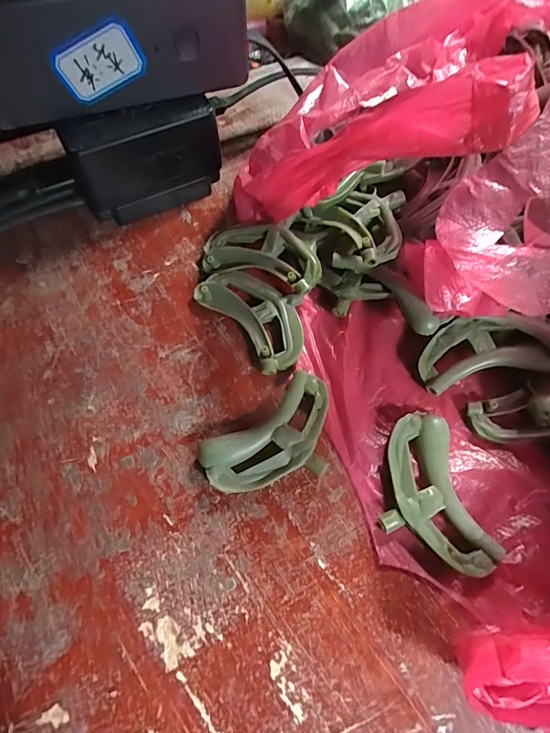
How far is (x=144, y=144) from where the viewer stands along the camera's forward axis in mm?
203

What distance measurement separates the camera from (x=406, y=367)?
19.6cm

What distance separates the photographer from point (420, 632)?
15.0 centimetres

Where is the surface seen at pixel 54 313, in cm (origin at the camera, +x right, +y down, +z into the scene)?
(-11.4, -2.8, 20.8)

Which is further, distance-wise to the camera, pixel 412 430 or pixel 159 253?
pixel 159 253

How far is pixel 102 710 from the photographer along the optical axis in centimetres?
13.9

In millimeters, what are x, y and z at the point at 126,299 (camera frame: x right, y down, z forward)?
(-78, -35, 212)

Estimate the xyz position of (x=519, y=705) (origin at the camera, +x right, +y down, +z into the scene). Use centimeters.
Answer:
(7.7, 10.7, 12.7)

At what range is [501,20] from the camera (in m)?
0.190

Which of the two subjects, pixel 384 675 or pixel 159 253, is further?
pixel 159 253

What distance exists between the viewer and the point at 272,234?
0.679 ft

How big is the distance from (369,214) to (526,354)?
0.325ft

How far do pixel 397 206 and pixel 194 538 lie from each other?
18.1cm

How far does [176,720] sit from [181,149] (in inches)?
9.83

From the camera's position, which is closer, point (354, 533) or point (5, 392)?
point (354, 533)

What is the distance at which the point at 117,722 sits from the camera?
5.42 inches

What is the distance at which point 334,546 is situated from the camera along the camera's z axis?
0.163 m

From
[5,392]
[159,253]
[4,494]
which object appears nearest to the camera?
[4,494]

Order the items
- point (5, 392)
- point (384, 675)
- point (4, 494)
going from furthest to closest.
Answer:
point (5, 392) > point (4, 494) > point (384, 675)

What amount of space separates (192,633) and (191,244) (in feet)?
0.613

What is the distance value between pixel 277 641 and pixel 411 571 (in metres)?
0.058

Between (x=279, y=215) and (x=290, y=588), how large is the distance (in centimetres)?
16.6

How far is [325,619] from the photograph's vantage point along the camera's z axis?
15.2 centimetres
